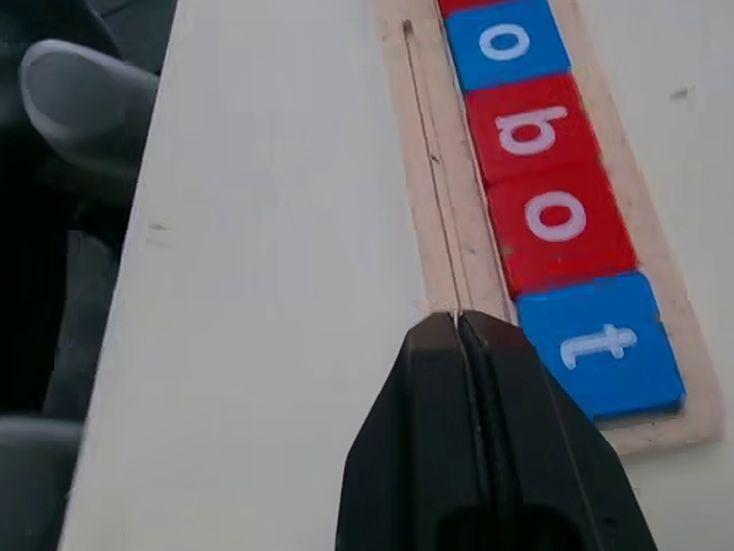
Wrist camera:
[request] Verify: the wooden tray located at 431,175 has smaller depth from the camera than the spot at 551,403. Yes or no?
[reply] no
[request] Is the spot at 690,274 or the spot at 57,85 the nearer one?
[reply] the spot at 690,274
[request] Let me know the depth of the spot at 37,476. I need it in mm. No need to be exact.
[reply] 295 mm
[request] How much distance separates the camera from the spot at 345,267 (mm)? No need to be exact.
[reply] 165 mm
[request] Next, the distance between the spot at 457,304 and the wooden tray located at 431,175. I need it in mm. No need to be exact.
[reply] 42 mm
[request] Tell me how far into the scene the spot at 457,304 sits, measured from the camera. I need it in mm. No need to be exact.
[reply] 139 mm
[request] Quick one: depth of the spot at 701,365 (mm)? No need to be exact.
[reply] 126 mm
